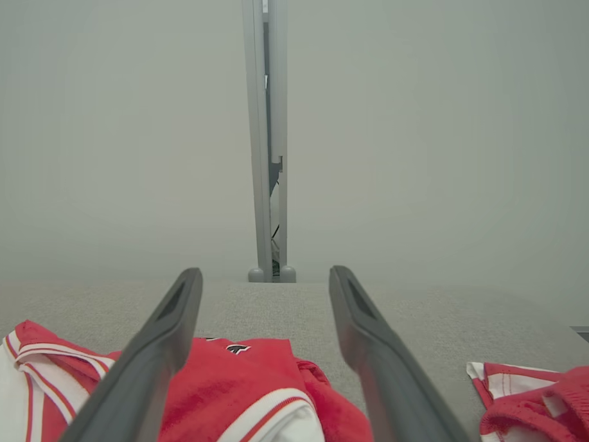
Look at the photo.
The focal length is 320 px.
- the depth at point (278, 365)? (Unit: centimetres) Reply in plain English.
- Somewhere near 22.6 cm.
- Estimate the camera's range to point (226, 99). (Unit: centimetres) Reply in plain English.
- That's 64.2 cm.
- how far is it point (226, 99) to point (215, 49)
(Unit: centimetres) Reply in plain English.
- They're about 9.0 cm apart.
